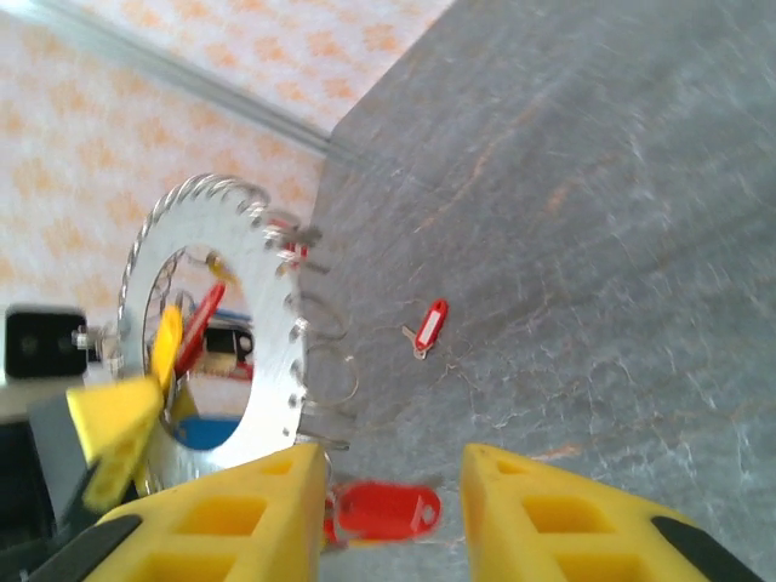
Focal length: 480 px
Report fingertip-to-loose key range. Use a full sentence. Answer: The gap from the gripper tips to the loose key is around 326 mm.
